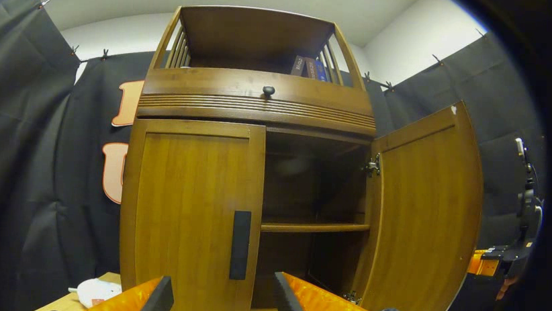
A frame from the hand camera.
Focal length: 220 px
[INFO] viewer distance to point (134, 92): 868mm.
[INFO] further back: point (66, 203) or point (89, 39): Point (89, 39).
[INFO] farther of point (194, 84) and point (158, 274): Point (194, 84).
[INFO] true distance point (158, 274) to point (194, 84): 471mm.
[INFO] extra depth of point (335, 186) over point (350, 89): 152mm.
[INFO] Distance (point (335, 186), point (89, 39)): 1814mm.
